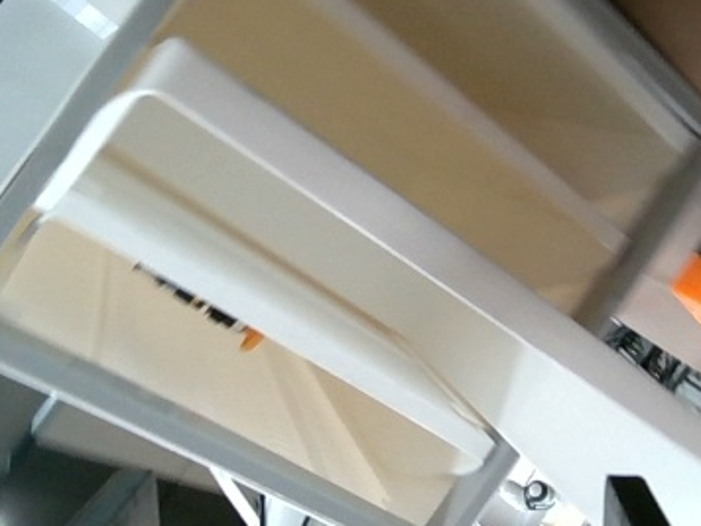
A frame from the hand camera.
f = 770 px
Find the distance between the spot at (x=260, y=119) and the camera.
0.261 m
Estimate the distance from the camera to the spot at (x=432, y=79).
0.353 m
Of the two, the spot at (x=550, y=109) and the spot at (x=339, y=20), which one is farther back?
the spot at (x=550, y=109)
